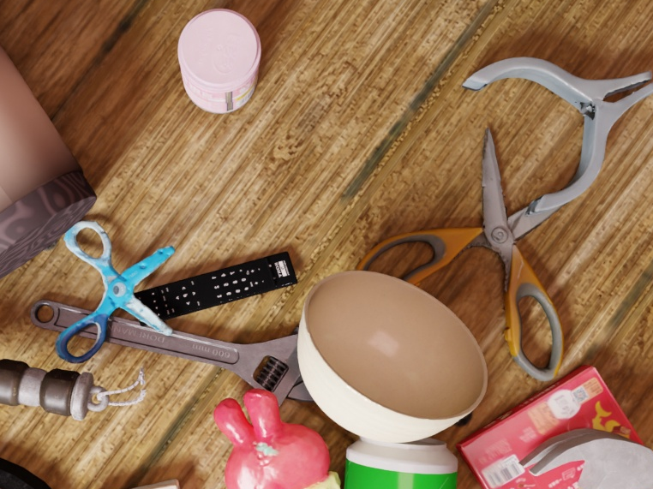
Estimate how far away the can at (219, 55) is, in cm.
65.8
